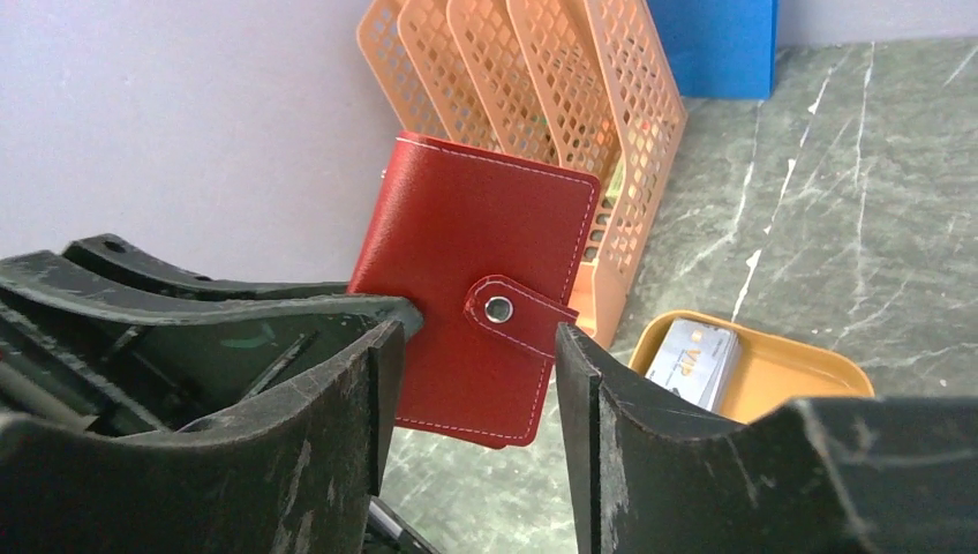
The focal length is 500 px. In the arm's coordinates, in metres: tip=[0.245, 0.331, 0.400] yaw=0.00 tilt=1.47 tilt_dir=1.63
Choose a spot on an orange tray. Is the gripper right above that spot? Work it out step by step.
Orange tray: pixel (785, 369)
Going straight down, the gripper lands at: (545, 383)
Offset right in the image ≈ 0.075 m
Offset up in the image ≈ 0.108 m
Image right, in the arm's axes = (cos(yaw), sin(yaw)) = (cos(0.00), sin(0.00)) = (1.000, 0.000)
Image up, in the arm's axes = (-sin(yaw), cos(yaw)) = (0.000, 1.000)
Move = offset right · image right + offset up · image up = 0.075 · (1.000, 0.000) + 0.108 · (0.000, 1.000) = (0.075, 0.108) m
Goal = tip + move = (0.245, 0.331) + (0.075, 0.108) = (0.320, 0.439) m
Length of the move = √(0.075² + 0.108²) = 0.131 m
Lined up (within 0.02 m)? 0.131 ≥ 0.02, so no
